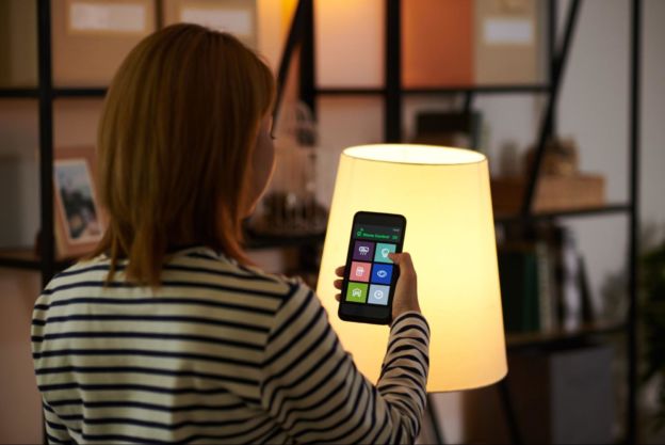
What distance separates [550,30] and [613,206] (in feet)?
2.01

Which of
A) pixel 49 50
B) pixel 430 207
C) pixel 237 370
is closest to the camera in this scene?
pixel 237 370

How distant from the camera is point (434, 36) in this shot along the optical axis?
324 cm

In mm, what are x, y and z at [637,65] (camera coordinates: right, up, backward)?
(951, 488, -3537)

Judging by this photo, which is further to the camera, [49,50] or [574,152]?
[574,152]

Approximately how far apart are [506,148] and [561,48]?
1.19 feet

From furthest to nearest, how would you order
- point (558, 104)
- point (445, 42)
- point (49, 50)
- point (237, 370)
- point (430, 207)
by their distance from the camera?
point (558, 104) > point (445, 42) > point (49, 50) > point (430, 207) > point (237, 370)

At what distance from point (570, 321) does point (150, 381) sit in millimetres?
2492

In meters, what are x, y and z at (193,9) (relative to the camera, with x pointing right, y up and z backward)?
(-0.31, 0.48, -2.57)

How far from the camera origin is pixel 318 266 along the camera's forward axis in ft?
10.3

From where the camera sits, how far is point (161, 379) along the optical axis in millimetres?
1226

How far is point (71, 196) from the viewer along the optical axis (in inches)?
96.9

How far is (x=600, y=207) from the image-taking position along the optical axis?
355 centimetres

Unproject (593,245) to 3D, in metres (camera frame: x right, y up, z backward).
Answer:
(0.92, -0.08, -4.00)

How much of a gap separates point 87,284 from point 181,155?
194mm

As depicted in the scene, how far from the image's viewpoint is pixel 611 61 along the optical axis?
13.1ft

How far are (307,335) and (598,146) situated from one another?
116 inches

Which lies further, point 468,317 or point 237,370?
point 468,317

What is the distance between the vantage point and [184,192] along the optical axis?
1.24 m

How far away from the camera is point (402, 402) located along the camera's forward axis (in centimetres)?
137

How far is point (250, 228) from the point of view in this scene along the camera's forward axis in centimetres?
285

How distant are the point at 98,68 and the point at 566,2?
75.4 inches
